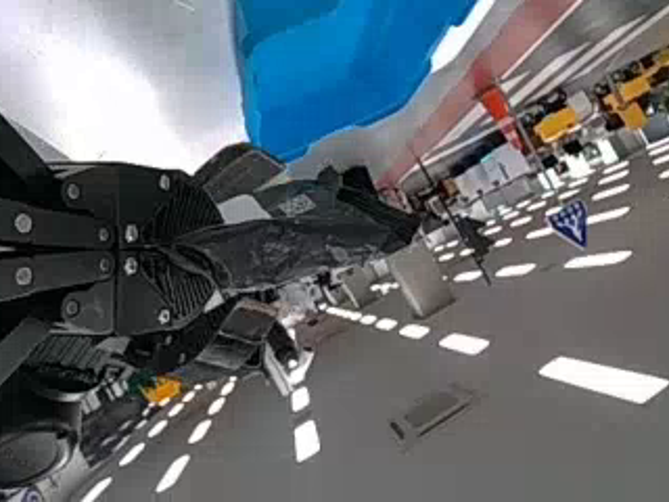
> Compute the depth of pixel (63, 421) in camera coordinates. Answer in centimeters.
38.8 centimeters.
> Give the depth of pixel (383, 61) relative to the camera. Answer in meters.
0.592 meters.
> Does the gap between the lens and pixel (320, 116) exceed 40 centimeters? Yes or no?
Yes.
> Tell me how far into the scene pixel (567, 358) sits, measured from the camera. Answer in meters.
3.748 meters.
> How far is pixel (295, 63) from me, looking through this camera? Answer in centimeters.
53.7 centimeters.
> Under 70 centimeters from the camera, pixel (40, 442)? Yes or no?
Yes.
